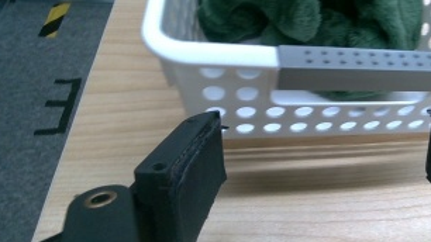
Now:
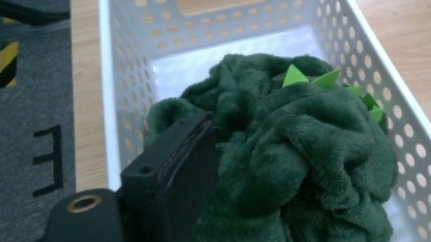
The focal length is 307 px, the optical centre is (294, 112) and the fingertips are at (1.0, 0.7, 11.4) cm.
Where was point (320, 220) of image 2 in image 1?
[343, 34]
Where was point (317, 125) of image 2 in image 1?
out of view
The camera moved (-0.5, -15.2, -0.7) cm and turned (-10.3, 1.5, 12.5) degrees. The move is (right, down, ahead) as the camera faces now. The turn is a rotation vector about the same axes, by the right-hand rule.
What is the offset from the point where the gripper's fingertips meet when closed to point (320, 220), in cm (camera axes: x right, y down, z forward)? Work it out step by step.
Match in image 1: (343, 34)
Lens distortion: small
Without the rotation = (343, 34) rotated by (10.3, -1.5, -12.5) degrees = (312, -36)
Disparity in y = -36 - 220 = -256 px
Pixels from centre = -36 - 112 = -148 px
Depth = (focal length * move down - pixels from centre * move ahead) / disparity = (307 * (-15.2) - (-148) * (-0.7)) / (-256) = (-4666.4 - 103.6) / (-256) = -4770 / (-256) = 18.6 cm
Right of the camera = (x - centre x) * depth / focal length = (320 - 294) * 18.6 / 307 = 1.6 cm
Down from the camera = (y - centre y) * depth / focal length = (220 - 112) * 18.6 / 307 = 6.5 cm
Offset = (right, down, depth) - fingertips = (1.6, 6.5, 18.6) - (1.0, 0.7, 11.4) = (0.6, 5.8, 7.2) cm
Would closing now pinch that exact spot? no
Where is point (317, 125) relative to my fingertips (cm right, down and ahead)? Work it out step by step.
Match in image 1: out of view, so can't triangulate
Estimated depth: about 14.6 cm
Right of the camera = (x - centre x) * depth / focal length = (317 - 294) * 14.6 / 307 = 1.1 cm
Down from the camera = (y - centre y) * depth / focal length = (125 - 112) * 14.6 / 307 = 0.6 cm
Offset = (right, down, depth) - fingertips = (1.1, 0.6, 14.6) - (1.0, 0.7, 11.4) = (0.1, -0.1, 3.2) cm
Would closing now pinch that exact spot? no
